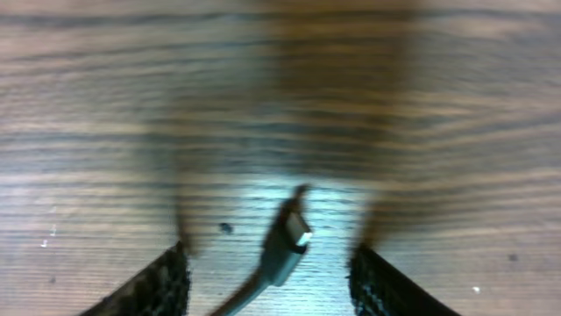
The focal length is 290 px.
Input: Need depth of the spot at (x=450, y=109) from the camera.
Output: 6.6 centimetres
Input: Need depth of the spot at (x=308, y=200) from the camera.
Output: 8.4 centimetres
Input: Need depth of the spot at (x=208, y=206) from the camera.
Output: 8.8 centimetres
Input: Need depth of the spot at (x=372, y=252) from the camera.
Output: 8.7 centimetres
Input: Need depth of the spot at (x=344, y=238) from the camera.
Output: 9.2 centimetres
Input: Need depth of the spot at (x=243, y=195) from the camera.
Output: 8.5 centimetres
